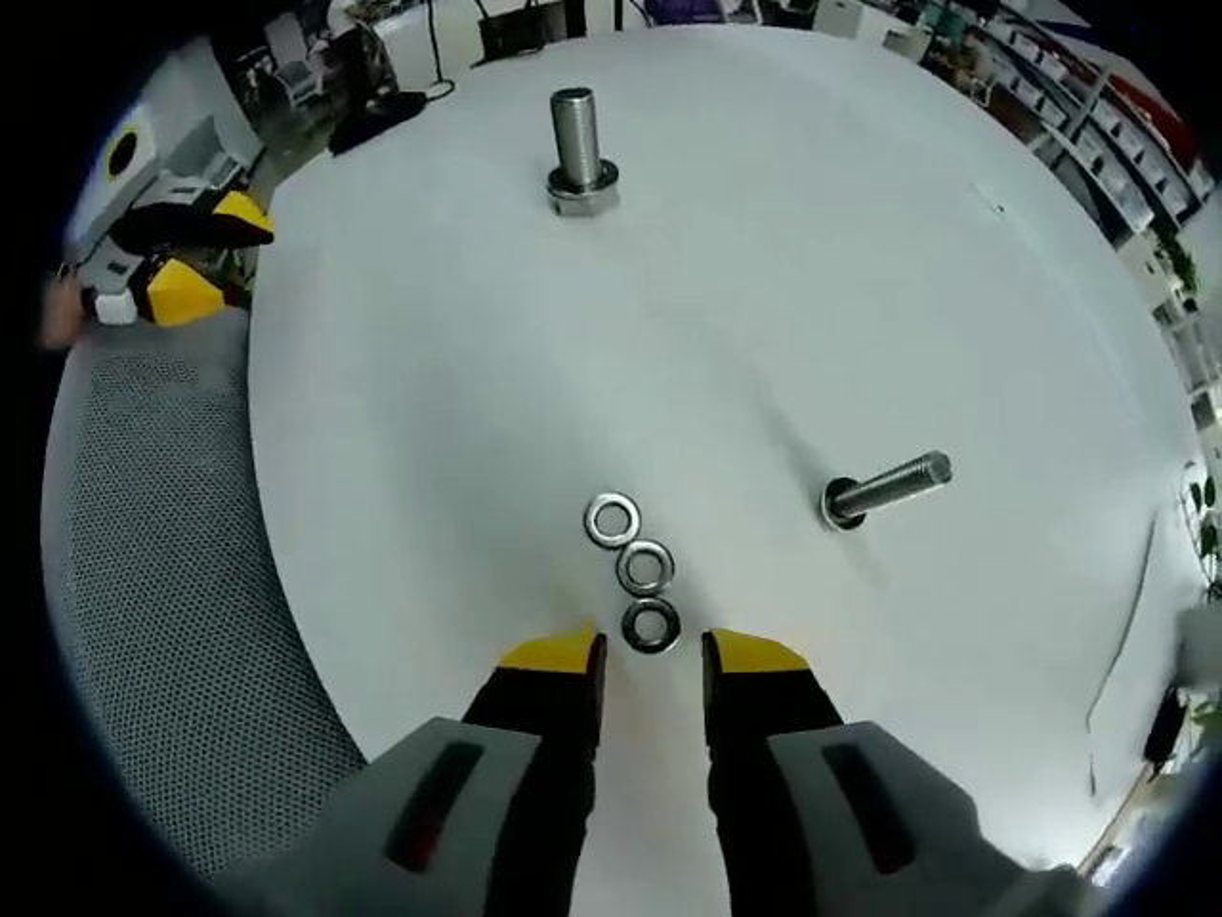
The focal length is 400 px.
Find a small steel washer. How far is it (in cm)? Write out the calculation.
Pixel: (604, 501)
Edges: (587, 532), (636, 507)
Size in the image = √((636 − 587)² + (532 − 507)²) = 55 px
Real size ≈ 1.9 cm
Depth = focal length × real size ÷ size in the image = 400 × 1.9 ÷ 55 = 13.8 cm
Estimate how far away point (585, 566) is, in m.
0.13
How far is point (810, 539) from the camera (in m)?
0.14
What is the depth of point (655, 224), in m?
0.18
